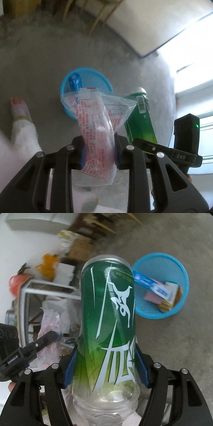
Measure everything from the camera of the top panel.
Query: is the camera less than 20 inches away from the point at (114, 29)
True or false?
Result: false
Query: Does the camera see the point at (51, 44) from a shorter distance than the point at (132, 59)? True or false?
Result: true
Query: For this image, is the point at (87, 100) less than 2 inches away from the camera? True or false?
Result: false
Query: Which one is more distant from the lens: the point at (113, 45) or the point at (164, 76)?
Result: point at (164, 76)
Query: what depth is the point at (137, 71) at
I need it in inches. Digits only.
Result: 40.8
